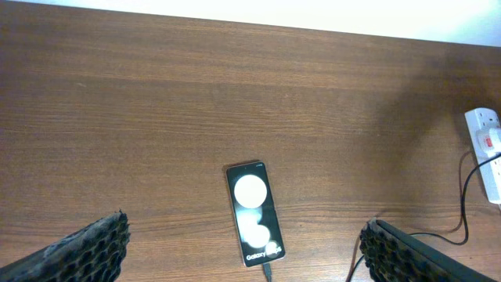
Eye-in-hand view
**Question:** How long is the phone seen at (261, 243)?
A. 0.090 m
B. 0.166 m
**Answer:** B

